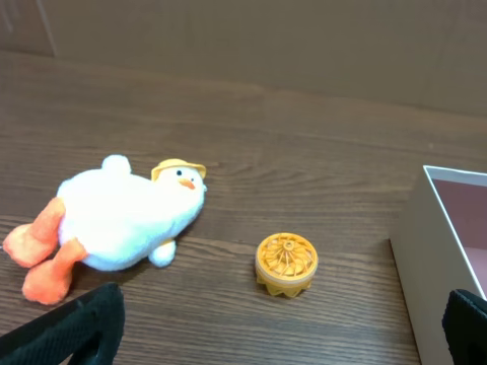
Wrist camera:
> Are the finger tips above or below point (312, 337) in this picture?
Above.
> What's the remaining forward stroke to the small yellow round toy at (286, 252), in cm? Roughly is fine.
~15 centimetres.
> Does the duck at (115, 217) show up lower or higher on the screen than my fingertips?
Higher.
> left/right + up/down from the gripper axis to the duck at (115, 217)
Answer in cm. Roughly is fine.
Left: 12 centimetres; down: 5 centimetres.
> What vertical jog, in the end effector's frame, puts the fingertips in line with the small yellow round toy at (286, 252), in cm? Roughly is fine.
Down: 10 centimetres.
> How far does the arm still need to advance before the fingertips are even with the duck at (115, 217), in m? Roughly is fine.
~0.13 metres.
